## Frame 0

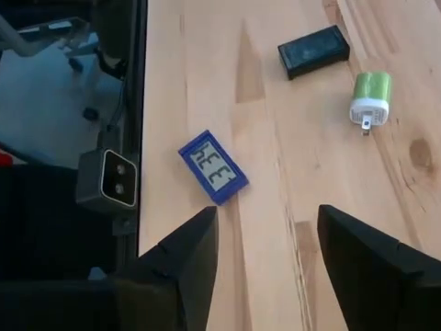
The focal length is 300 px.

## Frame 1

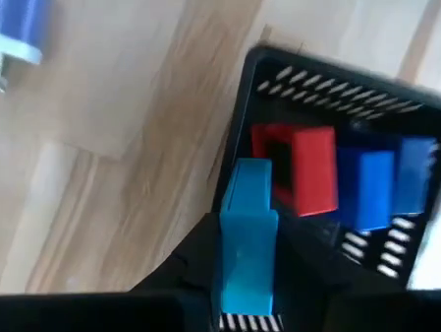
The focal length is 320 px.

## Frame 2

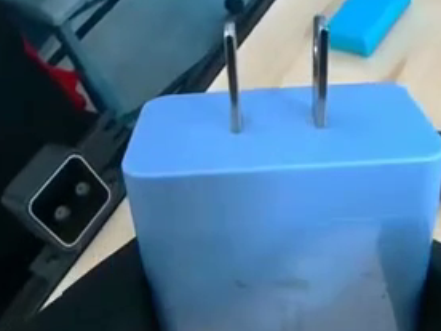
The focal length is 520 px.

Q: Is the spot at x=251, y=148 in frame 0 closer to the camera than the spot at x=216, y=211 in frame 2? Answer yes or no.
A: No.
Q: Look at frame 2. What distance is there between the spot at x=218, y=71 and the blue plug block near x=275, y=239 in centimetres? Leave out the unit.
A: 31.8
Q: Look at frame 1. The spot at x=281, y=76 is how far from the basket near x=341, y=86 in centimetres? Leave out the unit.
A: 2.7
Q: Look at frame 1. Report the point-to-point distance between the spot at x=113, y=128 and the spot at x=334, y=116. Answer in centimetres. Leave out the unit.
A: 12.2
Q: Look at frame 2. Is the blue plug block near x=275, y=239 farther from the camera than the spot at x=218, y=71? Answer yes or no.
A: No.
